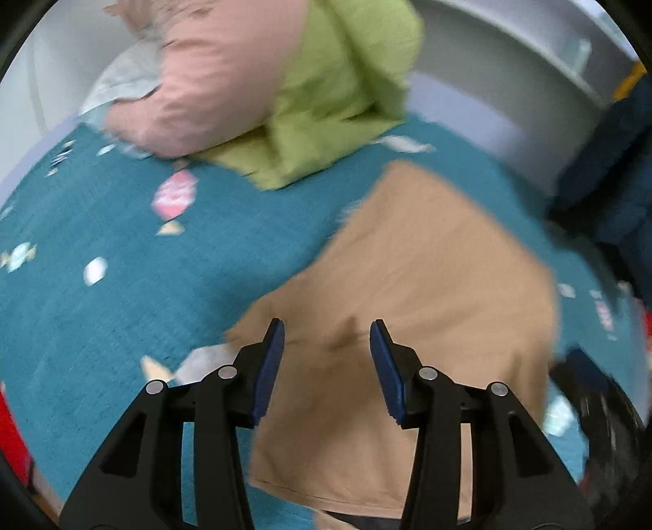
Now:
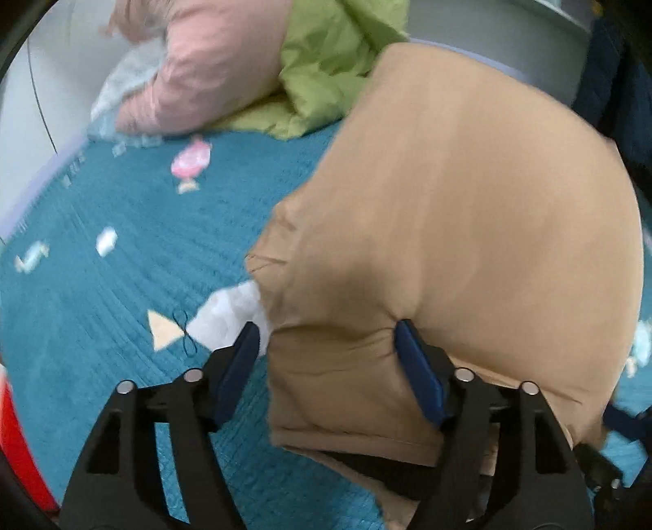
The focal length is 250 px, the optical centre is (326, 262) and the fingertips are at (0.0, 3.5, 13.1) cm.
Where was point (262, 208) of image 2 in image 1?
[238, 273]
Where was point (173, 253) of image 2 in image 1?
[158, 302]
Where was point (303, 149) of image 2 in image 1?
[278, 207]
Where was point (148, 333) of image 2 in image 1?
[144, 374]
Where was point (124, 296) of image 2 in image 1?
[117, 333]
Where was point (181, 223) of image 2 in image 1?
[165, 271]
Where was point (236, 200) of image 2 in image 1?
[215, 259]
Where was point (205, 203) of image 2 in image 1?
[186, 254]
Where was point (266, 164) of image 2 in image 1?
[244, 220]
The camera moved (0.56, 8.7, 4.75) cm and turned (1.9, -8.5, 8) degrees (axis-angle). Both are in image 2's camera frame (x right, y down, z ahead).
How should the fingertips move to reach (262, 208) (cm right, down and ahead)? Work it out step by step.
Same point in image 1: (238, 273)
Lens distortion: small
Corrected for the turn = (238, 273) rotated by (-1.9, 8.5, -8) degrees = (280, 290)
Parallax in y = 290 - 208 = 82 px
Pixels from centre = 290 - 262 = 28 px
Depth = (focal length * move down - pixels from centre * move ahead) / parallax = (250 * 8.7 - 28 * 4.75) / 82 = (2175 - 133) / 82 = 2042 / 82 = 24.9 cm
Right of the camera ~ -6.6 cm
Down from the camera ~ -5.6 cm
From the fingertips = (right, down, depth) - fingertips = (-6.6, -5.6, 24.9) - (0.0, 3.5, 13.1) = (-6.6, -9.1, 11.8) cm
Would closing now pinch that exact spot? no
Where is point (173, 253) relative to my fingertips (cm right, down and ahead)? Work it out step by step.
Same point in image 1: (158, 302)
Lens distortion: too large to triangulate
Depth ~ 21.1 cm
Right of the camera ~ -14.9 cm
Down from the camera ~ -0.8 cm
From the fingertips = (right, down, depth) - fingertips = (-14.9, -0.8, 21.1) - (0.0, 3.5, 13.1) = (-14.9, -4.3, 8.0) cm
Would closing now pinch that exact spot? no
